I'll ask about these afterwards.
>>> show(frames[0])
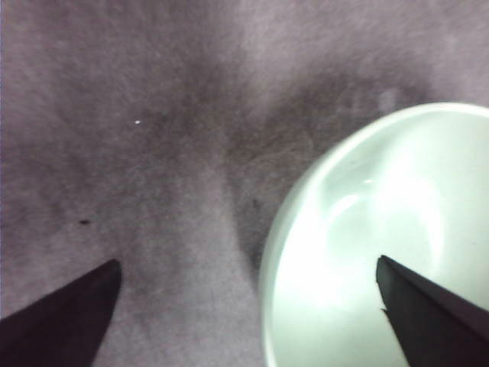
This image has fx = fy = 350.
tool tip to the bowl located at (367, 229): 7.7 centimetres.
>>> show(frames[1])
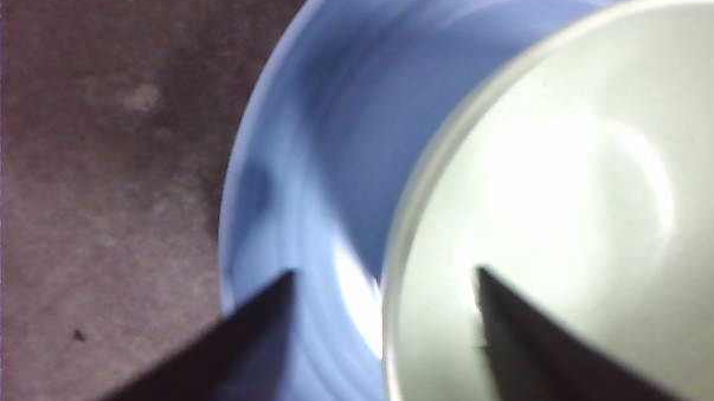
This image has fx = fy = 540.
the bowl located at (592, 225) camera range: 16.8 centimetres.
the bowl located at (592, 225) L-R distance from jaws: 6.3 centimetres to the right.
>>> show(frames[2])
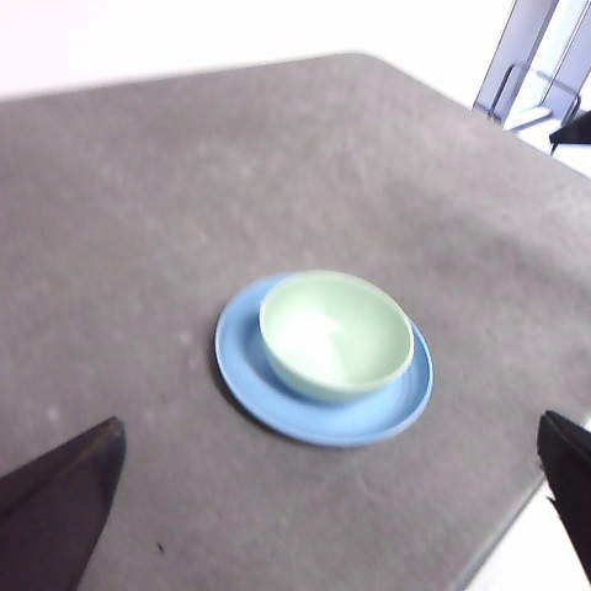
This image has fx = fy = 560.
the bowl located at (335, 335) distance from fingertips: 42.0 centimetres.
